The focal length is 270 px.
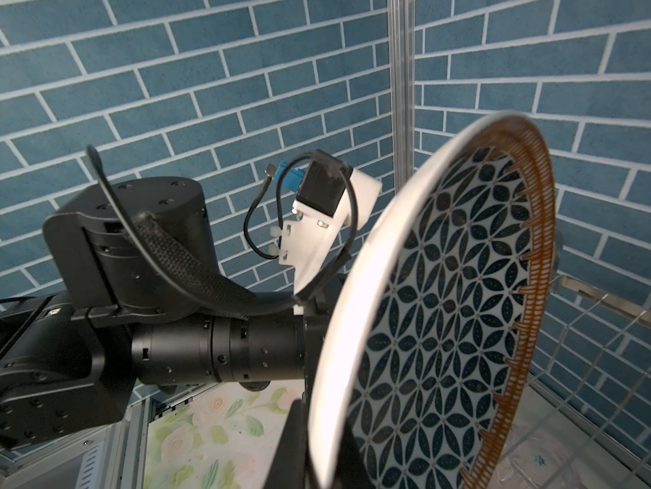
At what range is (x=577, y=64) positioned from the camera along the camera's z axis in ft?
1.130

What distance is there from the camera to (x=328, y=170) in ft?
0.554

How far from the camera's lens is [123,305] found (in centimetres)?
12.7

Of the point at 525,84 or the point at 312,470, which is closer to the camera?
the point at 312,470

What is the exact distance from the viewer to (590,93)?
343 millimetres

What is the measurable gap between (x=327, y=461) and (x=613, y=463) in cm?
61.0

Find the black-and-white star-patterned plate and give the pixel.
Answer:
(443, 317)

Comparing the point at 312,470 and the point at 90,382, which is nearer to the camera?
the point at 312,470

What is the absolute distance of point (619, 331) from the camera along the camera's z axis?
1.299ft

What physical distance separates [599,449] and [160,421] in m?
0.797

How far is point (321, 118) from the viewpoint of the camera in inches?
21.48

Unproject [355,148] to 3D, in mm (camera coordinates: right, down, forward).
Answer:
(64, -192, 605)

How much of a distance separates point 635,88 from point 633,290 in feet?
0.741

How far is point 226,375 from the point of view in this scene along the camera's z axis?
0.160 m

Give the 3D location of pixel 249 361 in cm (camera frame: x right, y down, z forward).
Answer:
(-4.5, 6.5, 15.8)

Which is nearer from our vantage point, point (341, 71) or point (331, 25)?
point (331, 25)

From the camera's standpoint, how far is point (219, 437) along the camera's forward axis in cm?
52.2

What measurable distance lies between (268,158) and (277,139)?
0.116ft
